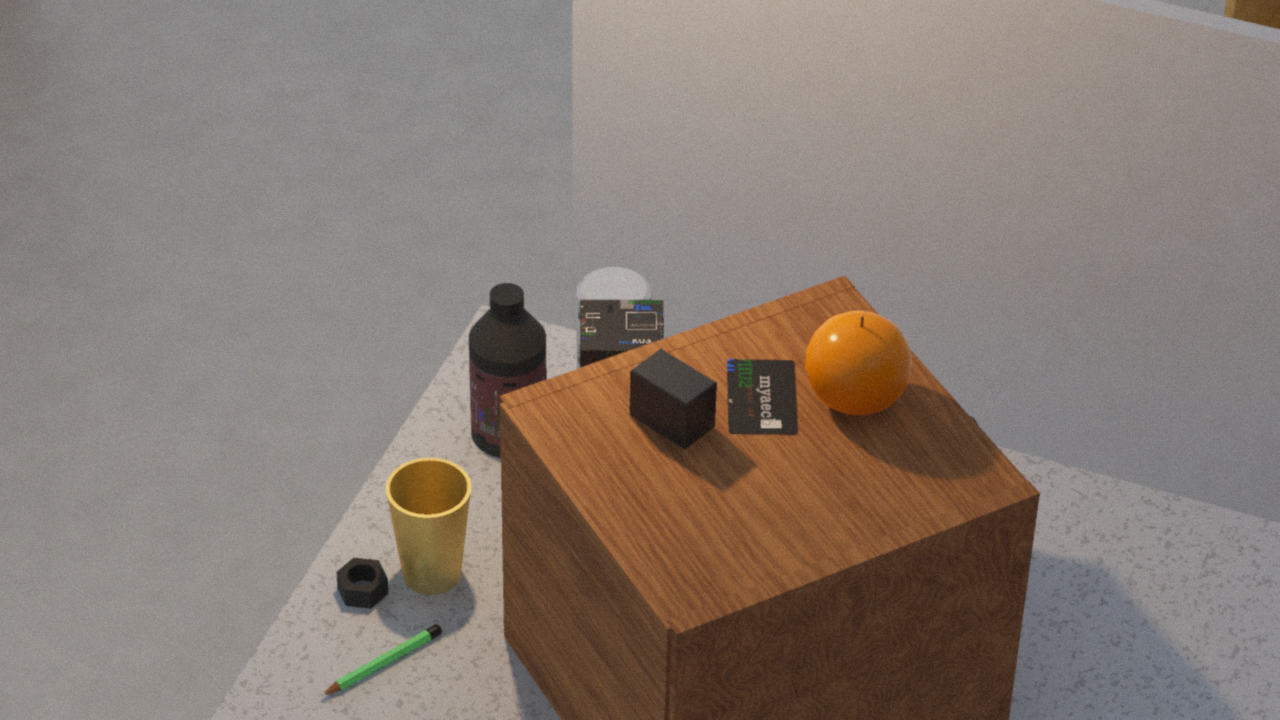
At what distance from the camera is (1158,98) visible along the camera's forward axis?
9.508ft

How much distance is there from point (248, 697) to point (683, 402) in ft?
1.547

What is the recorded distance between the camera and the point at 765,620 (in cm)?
239.2

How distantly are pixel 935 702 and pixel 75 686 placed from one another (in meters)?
1.312

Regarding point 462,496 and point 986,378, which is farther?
point 986,378

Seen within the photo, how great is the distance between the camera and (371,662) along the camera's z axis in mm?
2672

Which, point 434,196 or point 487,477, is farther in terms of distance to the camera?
point 434,196

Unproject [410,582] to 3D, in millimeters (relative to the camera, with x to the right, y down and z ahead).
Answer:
(-195, 189, 2741)

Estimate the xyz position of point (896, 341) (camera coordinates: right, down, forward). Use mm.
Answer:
(198, -14, 2490)

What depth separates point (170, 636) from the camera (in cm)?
361.7

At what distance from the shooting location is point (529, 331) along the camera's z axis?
9.179ft

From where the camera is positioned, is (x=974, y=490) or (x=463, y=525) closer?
(x=974, y=490)

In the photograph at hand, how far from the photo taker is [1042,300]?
3098 millimetres

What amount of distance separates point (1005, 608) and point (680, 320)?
2.725 ft

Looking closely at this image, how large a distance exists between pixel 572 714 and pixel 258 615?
1098 mm

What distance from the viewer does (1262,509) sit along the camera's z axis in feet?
10.374

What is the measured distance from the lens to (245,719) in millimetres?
2636
